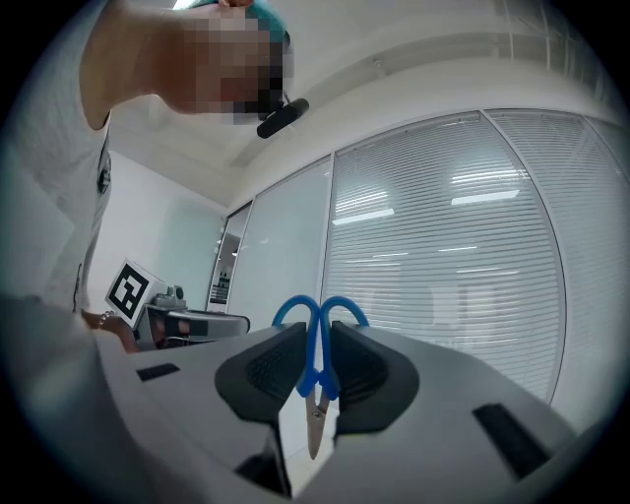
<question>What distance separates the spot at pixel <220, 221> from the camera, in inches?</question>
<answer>Roughly 79.4 inches.</answer>
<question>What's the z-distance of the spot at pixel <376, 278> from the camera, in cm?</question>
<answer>Roughly 61.0 centimetres.</answer>
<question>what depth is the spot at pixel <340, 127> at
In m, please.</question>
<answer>Roughly 1.068 metres.</answer>
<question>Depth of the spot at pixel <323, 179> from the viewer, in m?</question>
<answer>Roughly 0.989 metres.</answer>
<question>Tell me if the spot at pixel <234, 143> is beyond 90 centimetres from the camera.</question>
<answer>Yes.</answer>
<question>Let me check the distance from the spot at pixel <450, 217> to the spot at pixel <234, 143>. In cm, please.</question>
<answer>Roughly 274.0 centimetres.</answer>
